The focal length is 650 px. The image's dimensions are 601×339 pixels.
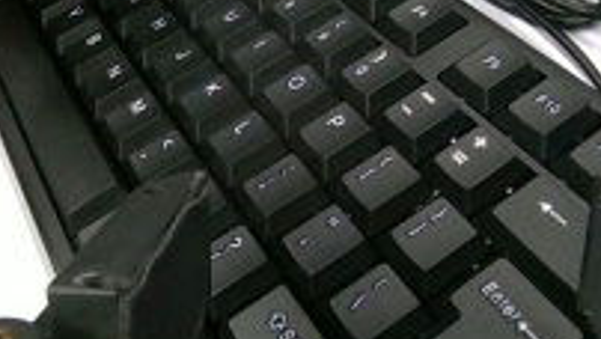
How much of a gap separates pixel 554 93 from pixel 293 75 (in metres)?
0.066

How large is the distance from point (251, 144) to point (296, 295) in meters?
0.041

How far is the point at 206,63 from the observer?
0.184 meters

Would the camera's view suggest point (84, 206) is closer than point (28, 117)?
Yes

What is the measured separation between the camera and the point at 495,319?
0.393ft

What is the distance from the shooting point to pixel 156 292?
2.79 inches

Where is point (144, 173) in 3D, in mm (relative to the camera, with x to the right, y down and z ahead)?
(-39, 1, 164)

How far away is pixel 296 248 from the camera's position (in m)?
0.140

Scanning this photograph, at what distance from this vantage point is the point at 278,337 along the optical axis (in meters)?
0.129

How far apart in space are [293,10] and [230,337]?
9.9cm

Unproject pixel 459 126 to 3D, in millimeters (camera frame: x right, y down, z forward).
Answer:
(38, -10, 152)

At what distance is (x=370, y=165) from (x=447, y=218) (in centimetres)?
2.3

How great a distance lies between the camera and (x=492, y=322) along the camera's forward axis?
0.392 feet

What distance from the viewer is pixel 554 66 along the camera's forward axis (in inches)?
6.13

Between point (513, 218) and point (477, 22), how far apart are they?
0.214 feet

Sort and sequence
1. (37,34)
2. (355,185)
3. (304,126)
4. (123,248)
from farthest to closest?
(37,34) > (304,126) > (355,185) > (123,248)

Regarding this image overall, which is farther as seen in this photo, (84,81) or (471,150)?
(84,81)

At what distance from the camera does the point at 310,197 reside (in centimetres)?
14.9

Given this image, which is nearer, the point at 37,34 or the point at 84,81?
the point at 84,81

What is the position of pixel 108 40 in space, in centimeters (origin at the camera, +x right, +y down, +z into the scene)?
(-5.9, -4.0, 20.3)

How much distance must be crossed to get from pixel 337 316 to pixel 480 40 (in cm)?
8.5

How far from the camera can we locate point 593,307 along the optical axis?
0.090 m

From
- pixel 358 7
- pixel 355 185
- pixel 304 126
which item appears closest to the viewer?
pixel 355 185
